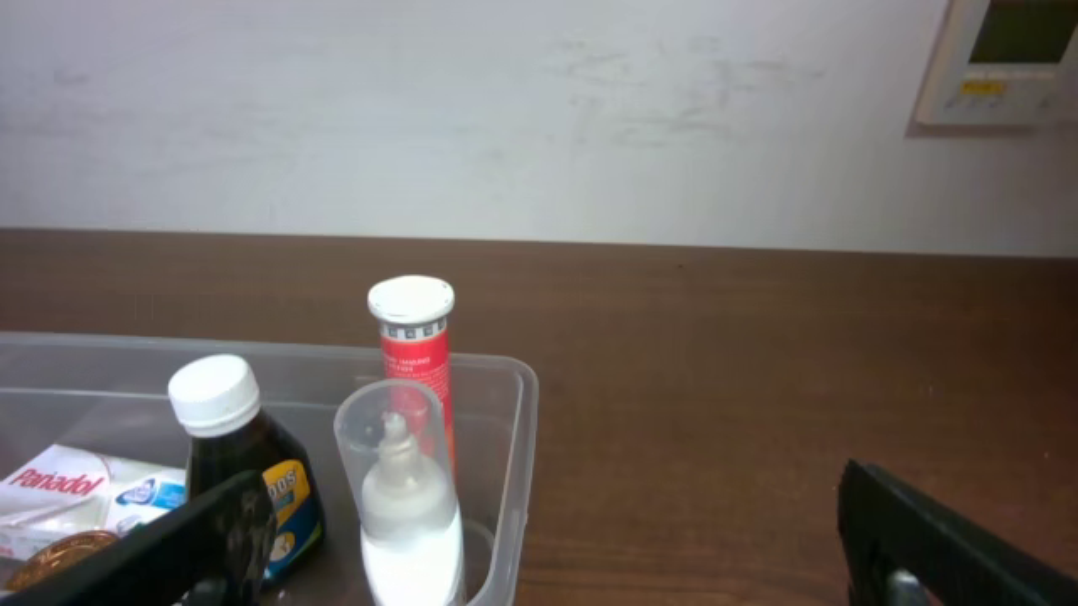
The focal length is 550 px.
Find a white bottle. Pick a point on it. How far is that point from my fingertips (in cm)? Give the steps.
Where the fingertips would meet: pixel (532, 501), depth: about 9.5 cm
White bottle: pixel (410, 510), depth: about 15.8 cm
Ahead = object depth - fingertip depth = 15.8 - 9.5 = 6.3 cm
Right of the fingertips: about -3.6 cm
Down from the fingertips: about 2.6 cm
Straight-line distance = sqrt(ahead^2 + right^2 + down^2) = sqrt(6.3^2 + (-3.6)^2 + 2.6^2) = 7.7 cm
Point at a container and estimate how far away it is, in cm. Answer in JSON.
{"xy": [85, 401], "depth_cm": 29.8}
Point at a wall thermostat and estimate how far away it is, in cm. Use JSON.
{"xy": [1004, 59], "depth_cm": 48.3}
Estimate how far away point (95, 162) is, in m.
0.618
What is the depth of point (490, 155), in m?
0.583
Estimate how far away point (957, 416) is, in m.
0.369
